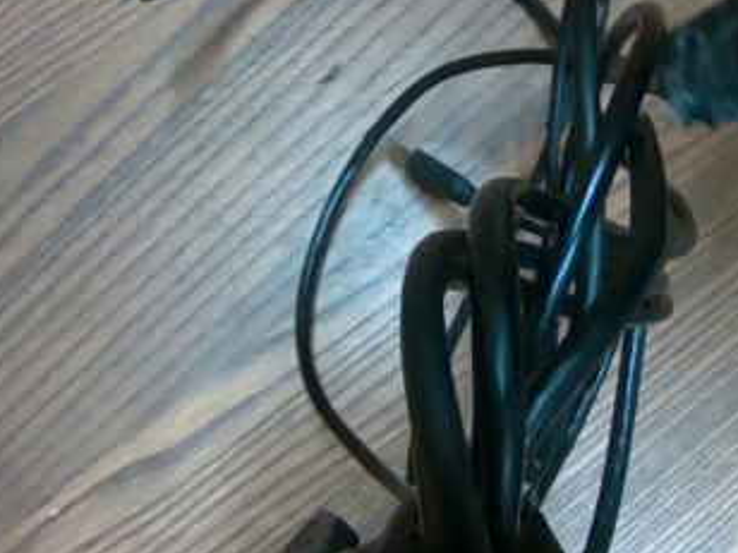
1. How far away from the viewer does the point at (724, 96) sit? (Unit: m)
Maybe 0.134m.
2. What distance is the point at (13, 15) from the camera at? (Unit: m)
The depth is 0.306m.
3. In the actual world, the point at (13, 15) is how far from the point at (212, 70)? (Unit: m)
It comes to 0.075m.
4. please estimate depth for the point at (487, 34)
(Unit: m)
Maybe 0.298m.
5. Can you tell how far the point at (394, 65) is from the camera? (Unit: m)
0.297m.
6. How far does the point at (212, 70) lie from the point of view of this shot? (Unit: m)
0.300m.
